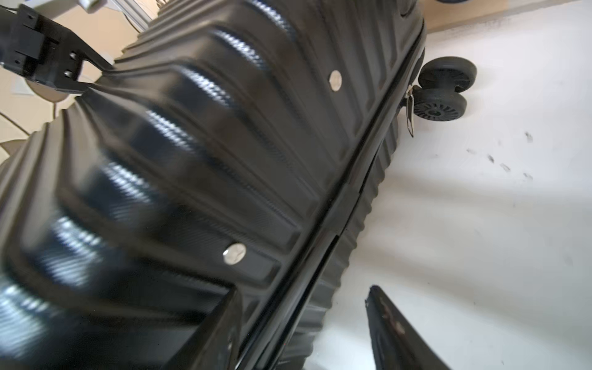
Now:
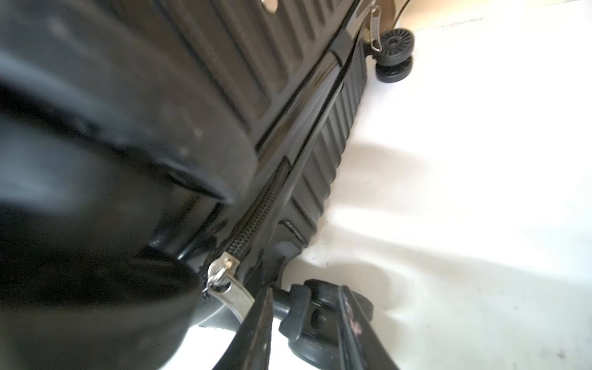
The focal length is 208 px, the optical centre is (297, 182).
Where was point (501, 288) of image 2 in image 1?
[492, 341]
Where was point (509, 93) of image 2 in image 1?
[519, 121]
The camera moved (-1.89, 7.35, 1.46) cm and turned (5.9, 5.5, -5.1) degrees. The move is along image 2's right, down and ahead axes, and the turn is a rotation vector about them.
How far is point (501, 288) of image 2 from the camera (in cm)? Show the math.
In image 1: (492, 341)
Lens distortion: small, but non-square pixels can throw off triangulation
Estimated depth: about 14.4 cm
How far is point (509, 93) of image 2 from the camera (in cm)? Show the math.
In image 1: (519, 121)
Lens distortion: small
Corrected for the turn = (519, 121) rotated by (-5.9, -5.5, 5.1) degrees = (480, 165)
Parallax in y = 165 - 93 = 72 px
Pixels from centre = 165 - 182 = -17 px
Depth = (focal length * move down - pixels from centre * move ahead) / parallax = (208 * 7.35 - (-17) * 1.46) / 72 = (1528.8 - (-24.82)) / 72 = 1553.62 / 72 = 21.6 cm
